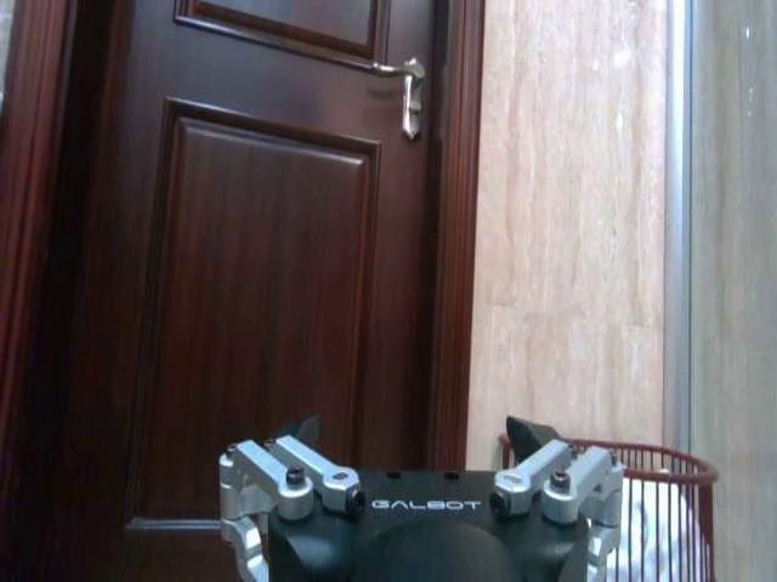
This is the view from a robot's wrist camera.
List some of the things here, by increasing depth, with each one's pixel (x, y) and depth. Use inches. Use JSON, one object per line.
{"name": "red wire basket", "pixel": [667, 532], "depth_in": 24.1}
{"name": "dark brown wooden door", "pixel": [259, 239], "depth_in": 32.0}

